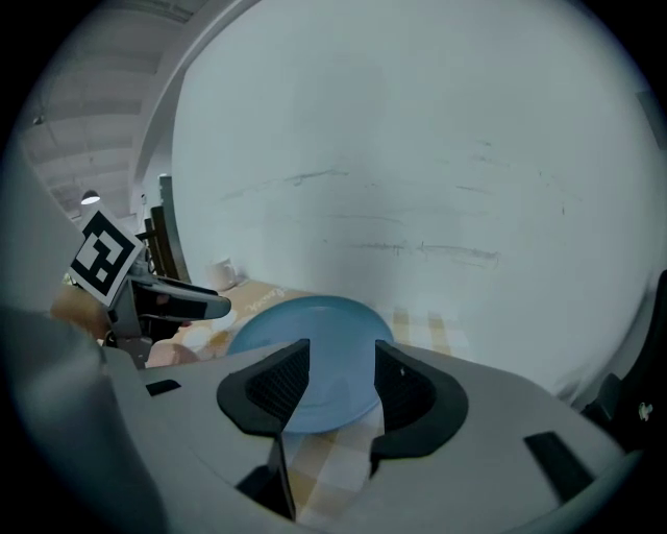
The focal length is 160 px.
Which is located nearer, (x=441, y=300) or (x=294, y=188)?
(x=441, y=300)

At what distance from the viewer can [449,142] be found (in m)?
0.201

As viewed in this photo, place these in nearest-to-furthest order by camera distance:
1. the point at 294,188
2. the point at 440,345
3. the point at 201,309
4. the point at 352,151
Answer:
the point at 201,309
the point at 440,345
the point at 352,151
the point at 294,188

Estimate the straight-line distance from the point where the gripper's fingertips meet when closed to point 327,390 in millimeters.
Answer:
124

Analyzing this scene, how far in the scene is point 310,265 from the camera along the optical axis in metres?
0.387

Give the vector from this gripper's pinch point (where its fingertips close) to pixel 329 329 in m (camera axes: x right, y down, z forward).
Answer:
(-0.011, 0.063, 0.164)

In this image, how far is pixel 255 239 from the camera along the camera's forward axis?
438 millimetres

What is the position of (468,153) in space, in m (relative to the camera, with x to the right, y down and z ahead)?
(0.225, -0.194, 0.194)

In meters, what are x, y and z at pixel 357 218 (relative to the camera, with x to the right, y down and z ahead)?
(0.037, -0.093, 0.308)

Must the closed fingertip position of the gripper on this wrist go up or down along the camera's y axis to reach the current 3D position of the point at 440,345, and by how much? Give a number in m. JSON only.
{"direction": "down", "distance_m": 0.083}

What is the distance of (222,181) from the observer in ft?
1.414

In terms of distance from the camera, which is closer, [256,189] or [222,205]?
[256,189]

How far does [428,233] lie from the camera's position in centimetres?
26.5

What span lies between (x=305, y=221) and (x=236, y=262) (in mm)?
353

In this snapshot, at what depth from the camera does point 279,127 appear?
0.992ft

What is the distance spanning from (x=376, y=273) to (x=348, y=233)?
0.104 m

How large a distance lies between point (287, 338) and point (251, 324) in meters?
0.068

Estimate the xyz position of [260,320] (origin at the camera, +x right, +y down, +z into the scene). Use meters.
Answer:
(-0.147, 0.103, 0.262)

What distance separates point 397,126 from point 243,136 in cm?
42.9

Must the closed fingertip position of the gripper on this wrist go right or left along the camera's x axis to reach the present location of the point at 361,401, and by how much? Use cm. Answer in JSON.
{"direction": "right", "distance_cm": 3.2}

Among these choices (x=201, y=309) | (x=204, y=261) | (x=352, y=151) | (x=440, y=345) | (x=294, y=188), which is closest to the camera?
(x=201, y=309)

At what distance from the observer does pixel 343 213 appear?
316 millimetres

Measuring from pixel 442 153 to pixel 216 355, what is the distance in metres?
0.526

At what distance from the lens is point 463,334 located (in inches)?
9.21

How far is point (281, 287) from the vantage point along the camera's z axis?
0.441 metres

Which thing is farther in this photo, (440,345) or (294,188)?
(294,188)

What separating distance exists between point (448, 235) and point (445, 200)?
62 mm
